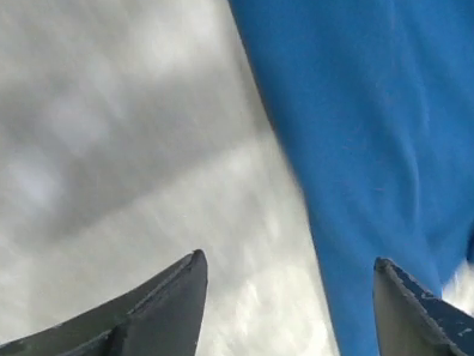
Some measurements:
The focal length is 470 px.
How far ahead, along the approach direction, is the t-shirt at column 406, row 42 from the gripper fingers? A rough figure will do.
13 cm

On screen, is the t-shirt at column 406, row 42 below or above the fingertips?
above

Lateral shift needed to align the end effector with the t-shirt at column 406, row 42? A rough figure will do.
right: 5 cm

